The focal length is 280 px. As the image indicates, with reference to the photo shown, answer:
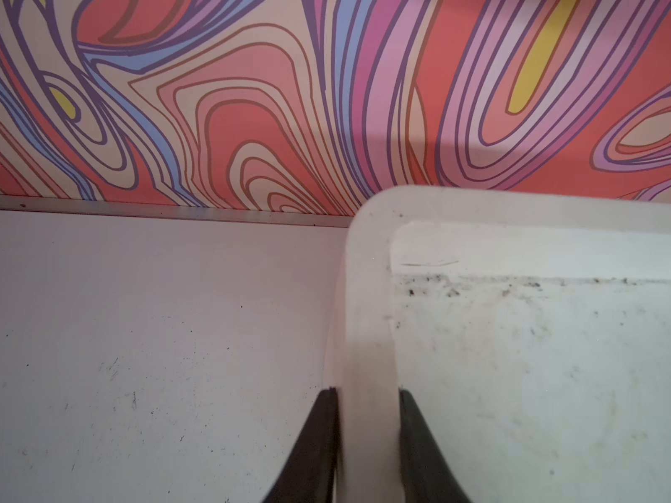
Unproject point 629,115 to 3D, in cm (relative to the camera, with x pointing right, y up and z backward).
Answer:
(35.2, 15.3, -30.0)

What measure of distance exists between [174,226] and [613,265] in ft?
1.480

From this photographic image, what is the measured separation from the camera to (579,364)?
11.3 centimetres

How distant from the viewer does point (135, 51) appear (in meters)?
0.275

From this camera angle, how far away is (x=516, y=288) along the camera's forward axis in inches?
4.82

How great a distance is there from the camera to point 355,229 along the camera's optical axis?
0.307ft

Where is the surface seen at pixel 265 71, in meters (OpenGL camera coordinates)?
(-0.067, 0.167, -0.283)

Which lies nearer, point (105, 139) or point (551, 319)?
point (551, 319)

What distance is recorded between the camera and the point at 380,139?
1.117 ft

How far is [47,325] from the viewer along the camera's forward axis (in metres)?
0.340

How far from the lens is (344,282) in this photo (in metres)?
0.090

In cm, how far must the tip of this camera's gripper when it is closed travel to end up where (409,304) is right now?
4.2

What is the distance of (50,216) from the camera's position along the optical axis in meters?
0.401

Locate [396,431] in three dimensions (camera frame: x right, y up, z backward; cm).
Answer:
(1.7, -4.6, -7.7)

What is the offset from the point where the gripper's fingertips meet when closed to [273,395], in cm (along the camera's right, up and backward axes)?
(-7.5, -9.7, -22.2)

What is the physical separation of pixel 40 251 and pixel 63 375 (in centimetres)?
15.5

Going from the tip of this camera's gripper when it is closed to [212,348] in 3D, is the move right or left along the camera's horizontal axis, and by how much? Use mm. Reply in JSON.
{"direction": "left", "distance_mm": 146}

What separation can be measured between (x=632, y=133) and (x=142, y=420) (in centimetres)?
63.9

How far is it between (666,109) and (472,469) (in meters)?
0.454

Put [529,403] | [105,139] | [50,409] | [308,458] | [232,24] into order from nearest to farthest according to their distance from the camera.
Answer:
1. [308,458]
2. [529,403]
3. [232,24]
4. [50,409]
5. [105,139]

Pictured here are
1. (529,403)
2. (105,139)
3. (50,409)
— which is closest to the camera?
(529,403)

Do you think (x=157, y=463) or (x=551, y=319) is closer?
(x=551, y=319)

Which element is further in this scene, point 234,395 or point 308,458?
point 234,395

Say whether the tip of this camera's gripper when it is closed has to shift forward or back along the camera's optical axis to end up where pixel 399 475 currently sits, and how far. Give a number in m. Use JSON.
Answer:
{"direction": "back", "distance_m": 0.022}

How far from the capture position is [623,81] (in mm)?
271

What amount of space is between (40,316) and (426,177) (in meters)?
0.482

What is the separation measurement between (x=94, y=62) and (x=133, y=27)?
58mm
